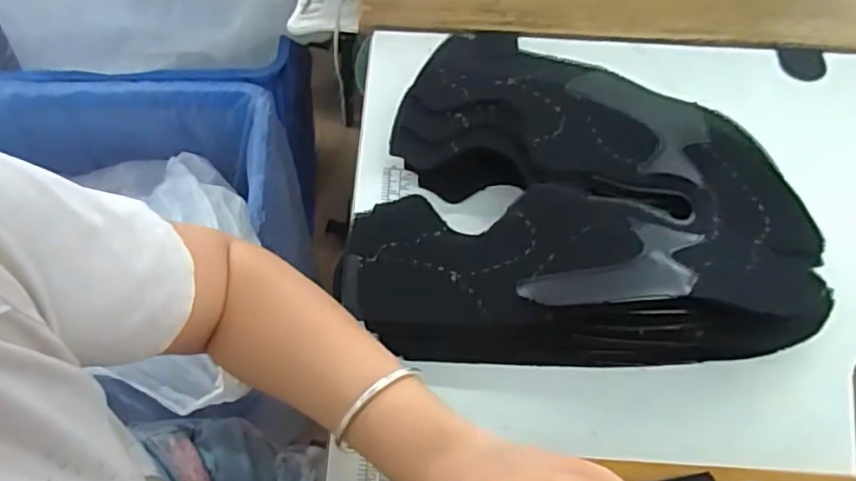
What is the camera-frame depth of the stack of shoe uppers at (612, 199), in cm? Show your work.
Edges: (347, 233), (822, 233)
Physical size across the line of sight ≈ 36.8 cm
Size in pixels = 822 − 347 = 475 px
Focal length ≈ 620 px
Depth = focal length × physical size ÷ size in pixels = 620 × 36.8 ÷ 475 = 48.0 cm
